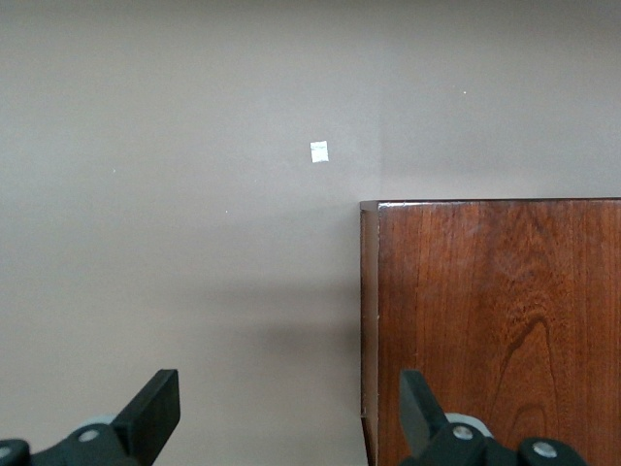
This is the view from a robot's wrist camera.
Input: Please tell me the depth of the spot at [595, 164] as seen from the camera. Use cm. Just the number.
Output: 54.9
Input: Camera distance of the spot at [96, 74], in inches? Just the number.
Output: 21.9
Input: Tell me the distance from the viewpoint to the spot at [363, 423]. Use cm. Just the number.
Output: 56.4
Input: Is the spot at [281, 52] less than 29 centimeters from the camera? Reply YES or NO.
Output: NO
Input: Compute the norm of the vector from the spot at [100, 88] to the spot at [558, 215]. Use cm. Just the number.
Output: 62.0
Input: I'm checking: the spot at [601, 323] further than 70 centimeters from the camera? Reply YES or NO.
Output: NO
